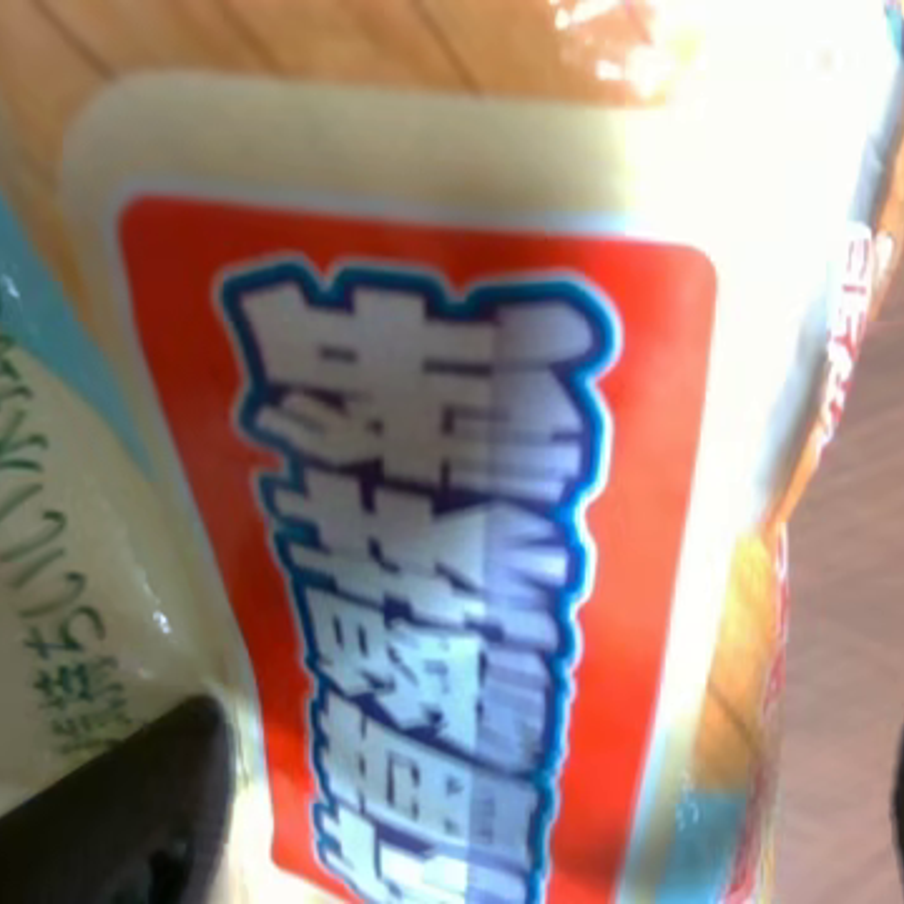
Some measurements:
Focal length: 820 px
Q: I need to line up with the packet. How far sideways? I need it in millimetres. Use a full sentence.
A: To be in line with the packet, the fingertips should slide 19 millimetres left.
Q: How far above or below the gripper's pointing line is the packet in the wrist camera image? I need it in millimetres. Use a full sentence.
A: In gripper coordinates, the vertical delta from the gripper's pointing axis to the packet is 53 millimetres up.
